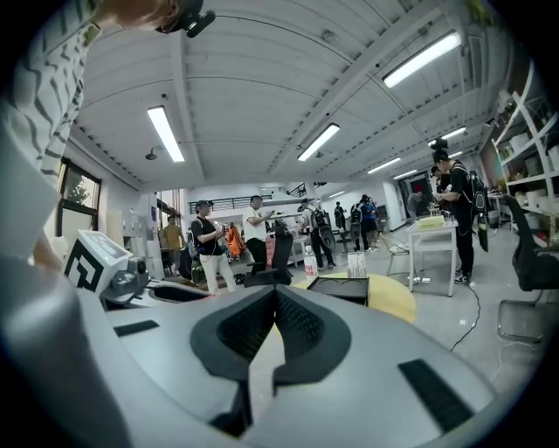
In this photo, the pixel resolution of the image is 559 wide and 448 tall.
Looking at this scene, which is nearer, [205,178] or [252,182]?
[205,178]

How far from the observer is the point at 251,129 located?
6.817 feet

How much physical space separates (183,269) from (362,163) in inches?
239.22

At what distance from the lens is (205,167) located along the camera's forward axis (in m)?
2.928

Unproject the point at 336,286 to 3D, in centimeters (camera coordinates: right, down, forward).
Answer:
(23.6, 26.9, 49.1)

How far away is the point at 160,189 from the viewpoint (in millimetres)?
2808

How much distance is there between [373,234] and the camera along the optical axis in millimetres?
3628

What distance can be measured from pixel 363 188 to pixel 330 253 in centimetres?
366.3

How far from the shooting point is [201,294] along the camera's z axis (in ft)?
0.525

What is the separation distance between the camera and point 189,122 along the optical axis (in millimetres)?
1321

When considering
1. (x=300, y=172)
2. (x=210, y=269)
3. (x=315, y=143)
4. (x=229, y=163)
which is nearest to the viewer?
(x=210, y=269)

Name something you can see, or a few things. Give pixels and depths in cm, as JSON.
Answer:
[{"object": "box", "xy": [343, 288], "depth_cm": 46.1}]

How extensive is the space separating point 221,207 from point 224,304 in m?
4.857

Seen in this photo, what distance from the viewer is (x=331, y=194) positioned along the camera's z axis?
4.888 m

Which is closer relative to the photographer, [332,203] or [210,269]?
[210,269]

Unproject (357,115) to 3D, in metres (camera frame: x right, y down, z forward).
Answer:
(1.494, -2.027, 1.909)

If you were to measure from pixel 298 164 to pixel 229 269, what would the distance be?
3.290m

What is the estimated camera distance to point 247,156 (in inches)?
114.31
